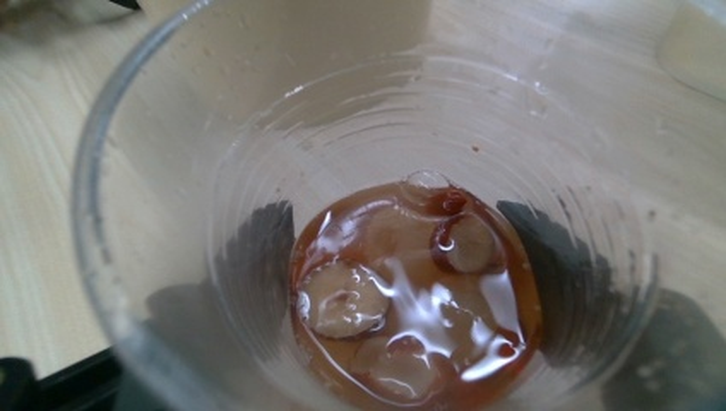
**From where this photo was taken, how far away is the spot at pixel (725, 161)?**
It's 143 millimetres away.

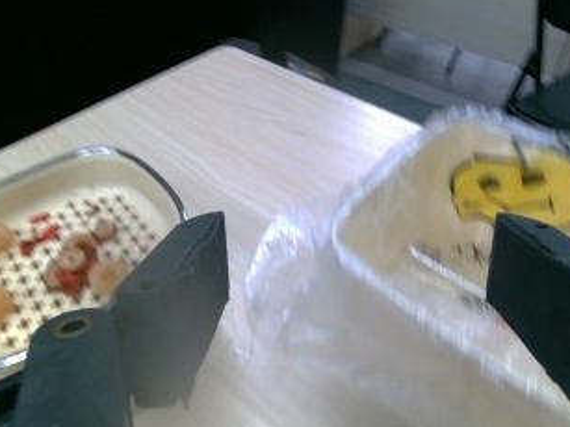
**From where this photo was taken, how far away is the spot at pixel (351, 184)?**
It's 454 millimetres away.

